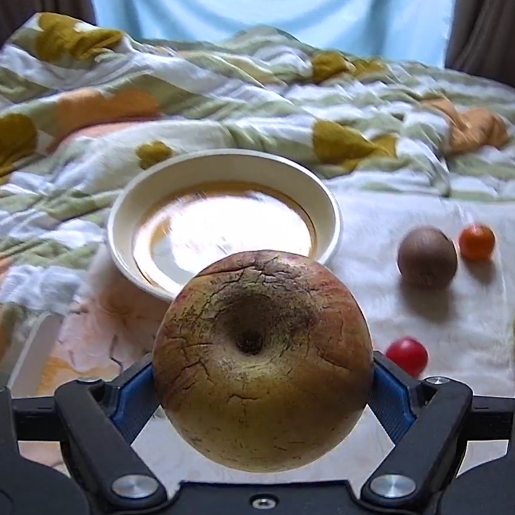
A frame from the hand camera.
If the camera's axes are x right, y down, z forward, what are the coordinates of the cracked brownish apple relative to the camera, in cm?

(0.0, 2.5, 11.0)

